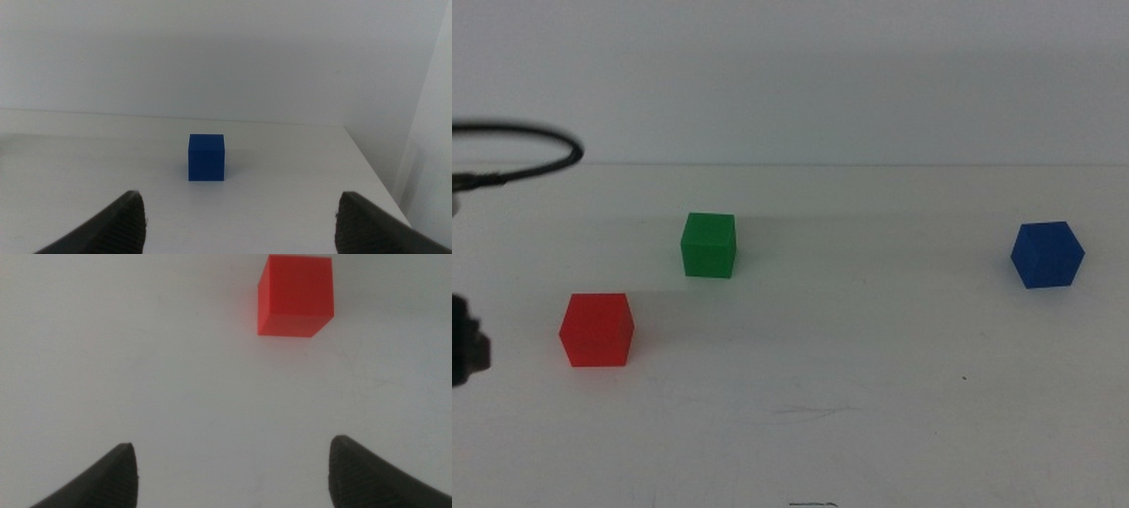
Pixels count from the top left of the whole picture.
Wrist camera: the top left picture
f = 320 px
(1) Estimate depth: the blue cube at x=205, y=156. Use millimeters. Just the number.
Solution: 435
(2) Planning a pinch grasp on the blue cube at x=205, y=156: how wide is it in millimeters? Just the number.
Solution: 49
